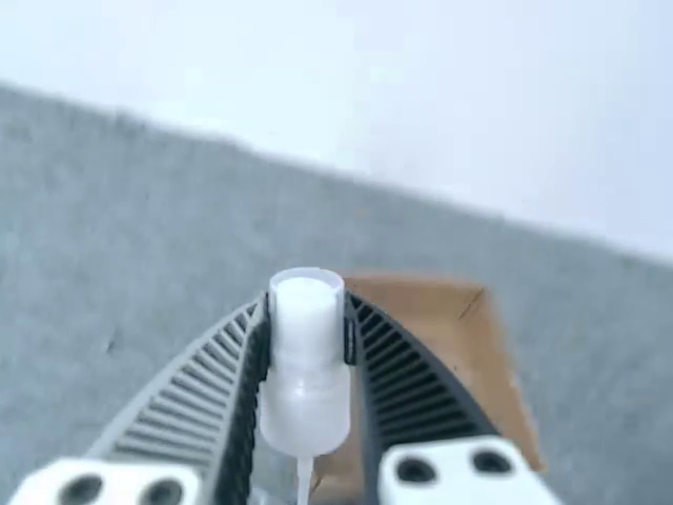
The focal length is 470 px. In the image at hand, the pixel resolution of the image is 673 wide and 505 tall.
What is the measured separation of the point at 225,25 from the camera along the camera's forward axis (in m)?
0.470

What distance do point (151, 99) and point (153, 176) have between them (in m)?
0.114

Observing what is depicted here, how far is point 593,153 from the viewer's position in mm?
531

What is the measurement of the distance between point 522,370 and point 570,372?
49 mm

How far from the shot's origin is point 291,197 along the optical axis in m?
0.514

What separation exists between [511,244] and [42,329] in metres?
0.455

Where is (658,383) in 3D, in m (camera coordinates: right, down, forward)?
(0.310, 0.119, 0.455)

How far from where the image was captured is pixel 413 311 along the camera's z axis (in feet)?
1.393

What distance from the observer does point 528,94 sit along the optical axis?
490 mm

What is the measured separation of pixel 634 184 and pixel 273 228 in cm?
42.2

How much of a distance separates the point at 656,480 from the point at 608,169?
0.327 meters

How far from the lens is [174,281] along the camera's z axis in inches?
15.98

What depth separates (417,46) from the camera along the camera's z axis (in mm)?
456

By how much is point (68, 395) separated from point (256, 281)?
6.63 inches

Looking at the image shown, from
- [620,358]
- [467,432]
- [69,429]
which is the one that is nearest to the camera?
[467,432]

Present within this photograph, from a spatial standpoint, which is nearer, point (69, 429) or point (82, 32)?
point (69, 429)

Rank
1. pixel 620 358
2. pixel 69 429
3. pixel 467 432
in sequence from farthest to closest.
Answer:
1. pixel 620 358
2. pixel 69 429
3. pixel 467 432

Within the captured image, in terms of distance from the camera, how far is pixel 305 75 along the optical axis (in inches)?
19.68

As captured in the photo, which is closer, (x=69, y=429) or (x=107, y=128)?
(x=69, y=429)

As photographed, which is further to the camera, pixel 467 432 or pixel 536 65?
pixel 536 65

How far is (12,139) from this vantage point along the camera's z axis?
18.42 inches

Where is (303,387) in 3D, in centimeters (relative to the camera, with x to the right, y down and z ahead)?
(-0.9, 3.5, 12.9)

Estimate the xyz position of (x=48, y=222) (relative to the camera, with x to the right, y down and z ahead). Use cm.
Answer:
(-25.2, -3.2, 41.8)
